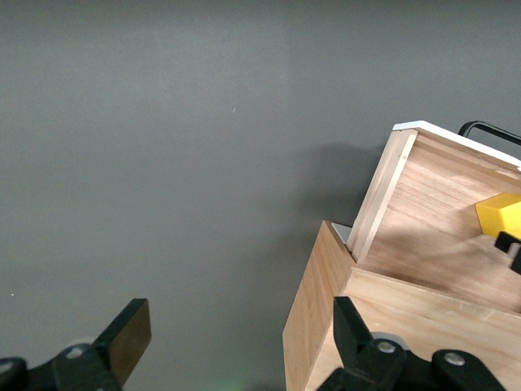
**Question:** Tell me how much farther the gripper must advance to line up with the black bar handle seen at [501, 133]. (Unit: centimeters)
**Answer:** around 26.5 centimeters

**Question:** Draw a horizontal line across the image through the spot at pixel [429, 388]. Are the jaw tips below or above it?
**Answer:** above

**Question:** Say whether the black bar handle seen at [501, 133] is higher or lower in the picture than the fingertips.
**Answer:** higher

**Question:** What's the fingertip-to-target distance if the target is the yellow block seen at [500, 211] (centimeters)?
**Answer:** around 41.3 centimeters

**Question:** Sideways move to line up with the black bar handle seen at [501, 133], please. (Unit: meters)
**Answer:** 0.328 meters to the right

